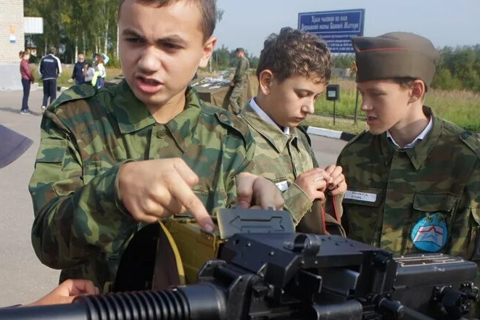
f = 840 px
1. What's the camera's distance to the thick black gun barrel at (105,318)? Give it in meters. Reply in plain English.
The depth of the thick black gun barrel at (105,318) is 0.93 m.
2. Estimate depth: the khaki garrison cap at (394,57). Give it in meters. Reply in plain English.
In this image, the depth of the khaki garrison cap at (394,57) is roughly 1.99 m.
3. The surface at (443,155) farther than the surface at (348,294) by? Give it in meters. Reply in plain English.
The surface at (443,155) is more remote from the camera than the surface at (348,294) by 0.95 m.
4. So which is further, the surface at (350,318) or the surface at (278,151)? Reply in plain English.
Looking at the surface at (350,318) and the surface at (278,151), the one further back is the surface at (278,151).
5. Let me check the distance from the thick black gun barrel at (105,318) to the khaki garrison cap at (394,57). Give it in meters. Reply in plain English.
The 3D distance between the thick black gun barrel at (105,318) and the khaki garrison cap at (394,57) comes to 1.33 m.
6. How far apart, point to point, are the surface at (350,318) and the surface at (278,151)? Give it in meters. Reply in plain English.
The segment joining the surface at (350,318) and the surface at (278,151) has a length of 1.18 m.
